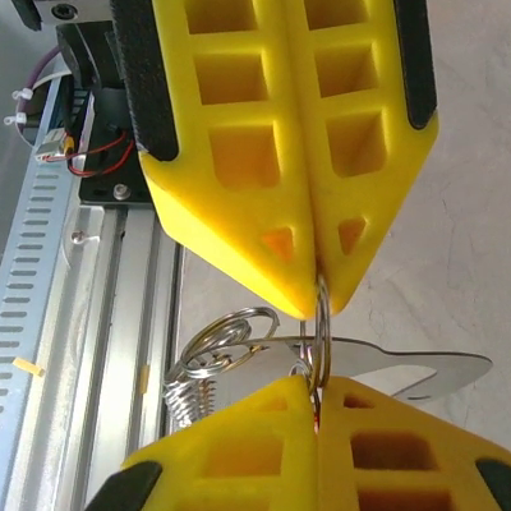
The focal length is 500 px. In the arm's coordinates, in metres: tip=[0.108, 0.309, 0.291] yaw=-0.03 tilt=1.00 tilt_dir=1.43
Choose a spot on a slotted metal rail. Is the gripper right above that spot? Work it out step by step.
Slotted metal rail: at (60, 294)
Spot straight below the gripper: (246, 484)
Error right in the image ≈ -0.146 m
Error up in the image ≈ 0.127 m
Image right, in the arm's axes = (cos(yaw), sin(yaw)) = (cos(-0.03), sin(-0.03)) = (1.000, -0.030)
Image up, in the arm's axes = (-sin(yaw), cos(yaw)) = (0.030, 1.000)
Move = error right * image right + error up * image up = -0.146 * (1.000, -0.030) + 0.127 * (0.030, 1.000) = (-0.142, 0.131) m
Goal = tip + move = (0.108, 0.309) + (-0.142, 0.131) = (-0.034, 0.440) m
Length of the move = sqrt((-0.142)^2 + 0.131^2) = 0.193 m
Lined up (within 0.02 m)? 0.193 >= 0.02, so no
